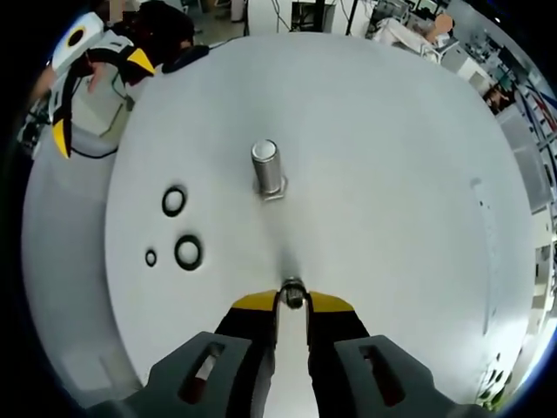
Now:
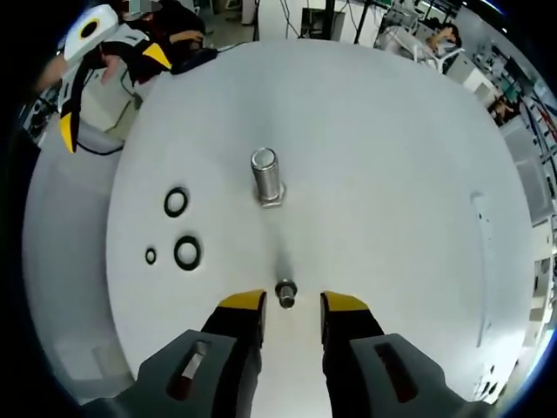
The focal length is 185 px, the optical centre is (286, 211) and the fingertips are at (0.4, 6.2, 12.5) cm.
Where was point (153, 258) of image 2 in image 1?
[154, 260]
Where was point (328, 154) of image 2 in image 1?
[325, 145]
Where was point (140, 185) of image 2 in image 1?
[136, 187]
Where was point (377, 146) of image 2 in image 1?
[372, 137]
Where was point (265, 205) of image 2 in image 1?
[266, 198]
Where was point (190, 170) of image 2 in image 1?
[186, 167]
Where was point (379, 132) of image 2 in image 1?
[375, 123]
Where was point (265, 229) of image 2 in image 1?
[267, 224]
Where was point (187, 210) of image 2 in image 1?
[186, 208]
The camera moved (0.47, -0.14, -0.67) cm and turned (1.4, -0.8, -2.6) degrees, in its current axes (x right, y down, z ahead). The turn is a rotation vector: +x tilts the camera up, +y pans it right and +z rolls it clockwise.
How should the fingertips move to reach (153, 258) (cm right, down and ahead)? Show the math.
In image 1: (154, 260)
Lens distortion: too large to triangulate
Depth: about 16.2 cm
Right of the camera: about -14.7 cm
Down from the camera: about 5.2 cm
Offset = (right, down, depth) - fingertips = (-14.7, 5.2, 16.2) - (0.4, 6.2, 12.5) = (-15.1, -1.0, 3.7) cm
If I closed now, would that point be between the fingertips? no
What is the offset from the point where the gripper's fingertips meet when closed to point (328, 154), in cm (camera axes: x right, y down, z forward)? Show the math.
In image 1: (325, 145)
Lens distortion: small
Corrected for the turn = (325, 145) rotated by (-1.4, 0.8, 2.6) degrees = (330, 152)
Shift in x = 330 - 328 = 2 px, too small to triangulate
Depth: about 19.9 cm
Right of the camera: about 4.8 cm
Down from the camera: about -6.5 cm
Offset = (right, down, depth) - fingertips = (4.8, -6.5, 19.9) - (0.4, 6.2, 12.5) = (4.4, -12.7, 7.4) cm
If I closed now, would that point be between the fingertips? no
